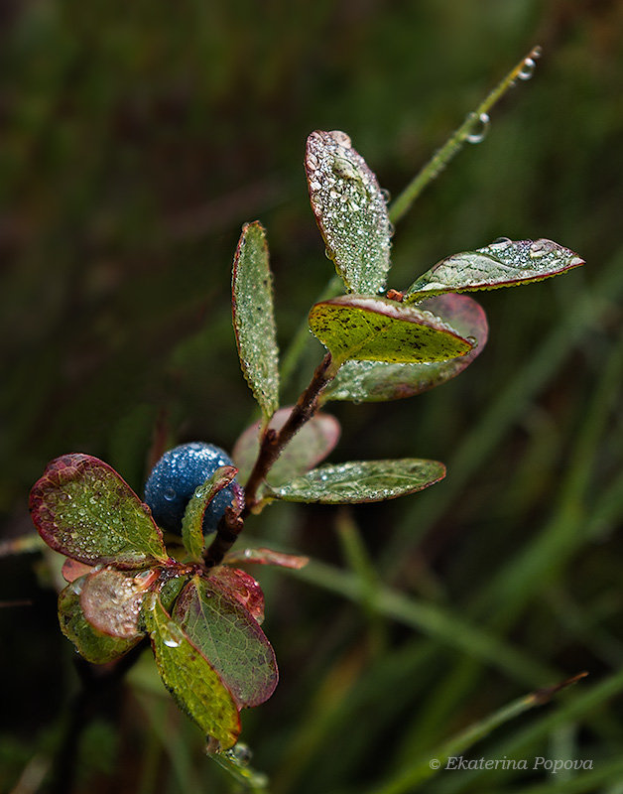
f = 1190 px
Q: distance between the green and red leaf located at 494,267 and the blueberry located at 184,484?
Approximately 32 millimeters.
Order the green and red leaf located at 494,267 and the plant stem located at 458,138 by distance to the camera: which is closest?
The green and red leaf.
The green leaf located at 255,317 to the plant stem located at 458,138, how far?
Approximately 35 millimeters.
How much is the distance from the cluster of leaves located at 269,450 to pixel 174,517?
Approximately 12 millimeters.
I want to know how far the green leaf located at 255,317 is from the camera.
Approximately 96 millimeters.
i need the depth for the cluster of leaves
Approximately 95 millimeters.
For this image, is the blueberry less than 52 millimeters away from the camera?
Nope.
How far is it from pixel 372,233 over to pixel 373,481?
Approximately 20 millimeters.
